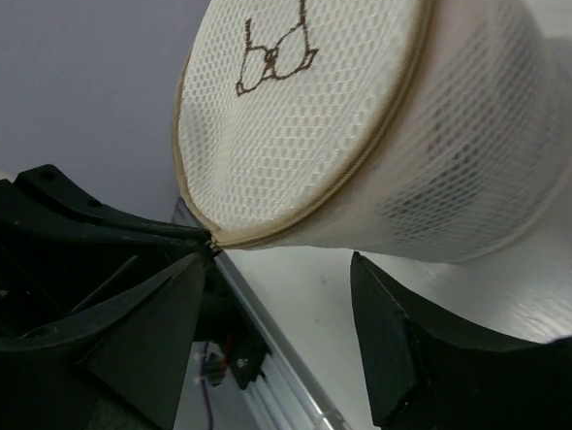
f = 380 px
Prompt: Can you tell how far the point at (404, 340) is from the camera?
Response: 7.7 centimetres

Prompt: Is the point at (96, 55) at a shallower depth than the point at (78, 208)? (yes/no)
Response: No

Prompt: Check whether the distance from the camera to the point at (128, 180) is below 50 centimetres. (yes/no)
Response: No

